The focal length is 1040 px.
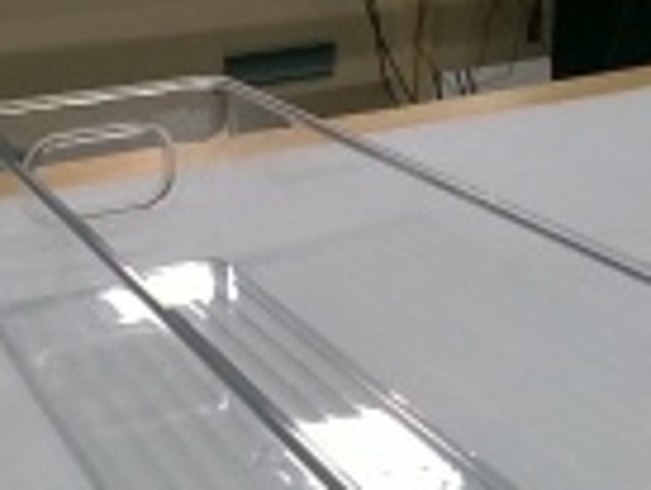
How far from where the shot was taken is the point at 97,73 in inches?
62.07

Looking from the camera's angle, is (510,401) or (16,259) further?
(16,259)

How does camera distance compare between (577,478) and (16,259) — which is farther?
(16,259)

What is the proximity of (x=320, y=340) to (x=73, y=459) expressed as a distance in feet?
0.30

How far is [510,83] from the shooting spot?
2.01 metres

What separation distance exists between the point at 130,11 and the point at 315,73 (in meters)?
0.37

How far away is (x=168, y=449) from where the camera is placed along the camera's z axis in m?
0.22

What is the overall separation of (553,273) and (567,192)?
0.808 feet

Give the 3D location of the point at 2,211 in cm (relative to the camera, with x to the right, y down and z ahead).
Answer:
(-9.5, -1.0, 29.3)

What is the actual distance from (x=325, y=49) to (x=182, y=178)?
1479mm

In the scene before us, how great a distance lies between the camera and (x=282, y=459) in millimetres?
173

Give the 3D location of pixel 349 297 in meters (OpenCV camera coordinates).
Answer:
(0.006, 0.016, 0.322)

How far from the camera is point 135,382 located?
22.8cm

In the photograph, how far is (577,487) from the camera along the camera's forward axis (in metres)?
0.26

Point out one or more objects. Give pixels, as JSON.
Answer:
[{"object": "clear bin", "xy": [311, 444]}]

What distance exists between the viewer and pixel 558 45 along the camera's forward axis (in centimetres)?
170.5

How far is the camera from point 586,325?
0.796 ft

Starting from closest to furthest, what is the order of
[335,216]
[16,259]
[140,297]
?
1. [140,297]
2. [16,259]
3. [335,216]
